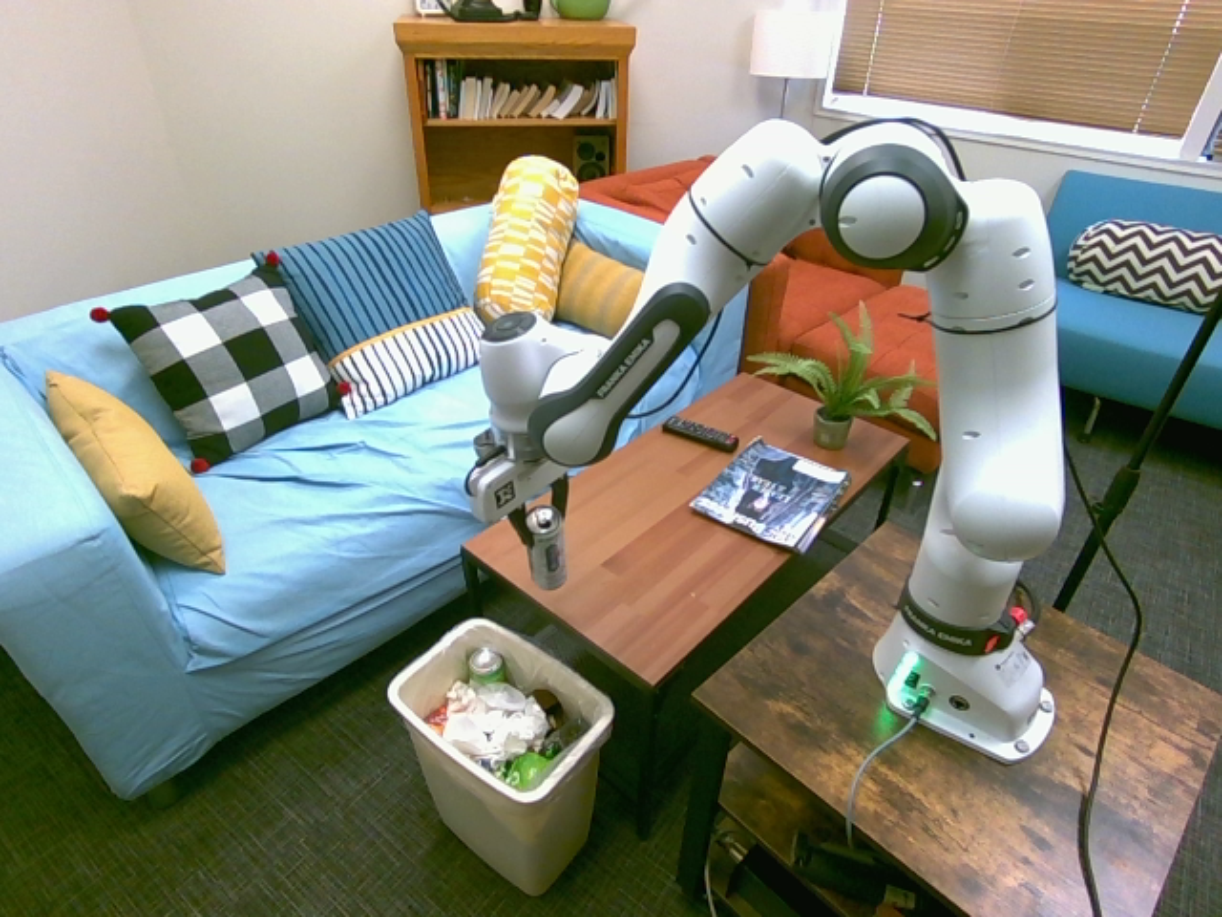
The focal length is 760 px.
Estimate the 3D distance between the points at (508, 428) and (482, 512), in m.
0.12
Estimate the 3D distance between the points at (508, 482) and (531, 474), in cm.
3.8
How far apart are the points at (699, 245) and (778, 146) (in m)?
0.11
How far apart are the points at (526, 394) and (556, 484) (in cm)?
20.1
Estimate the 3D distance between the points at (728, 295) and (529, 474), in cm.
37.2
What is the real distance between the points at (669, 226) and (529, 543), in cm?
50.1
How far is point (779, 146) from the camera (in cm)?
69.2
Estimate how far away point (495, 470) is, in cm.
96.0
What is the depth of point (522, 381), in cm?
88.9
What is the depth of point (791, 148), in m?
0.69
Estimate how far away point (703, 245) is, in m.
0.74
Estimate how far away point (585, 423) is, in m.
0.81
